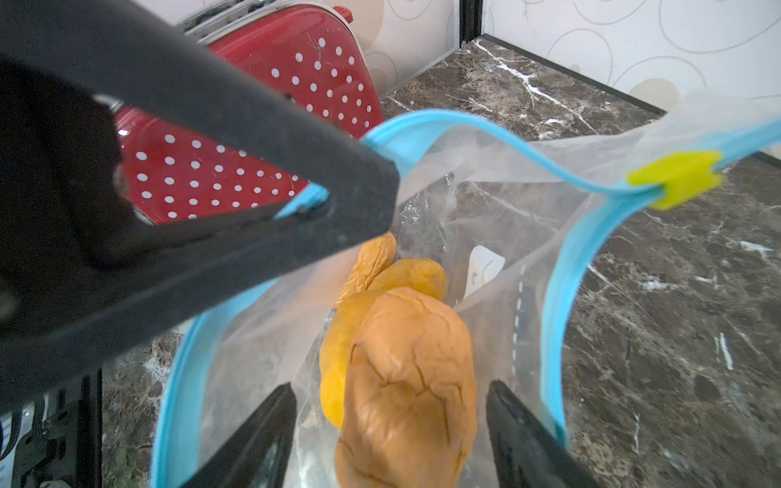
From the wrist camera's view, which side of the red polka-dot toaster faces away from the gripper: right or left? left
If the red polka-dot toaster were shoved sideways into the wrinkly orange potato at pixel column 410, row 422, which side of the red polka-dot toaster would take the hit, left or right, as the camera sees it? right
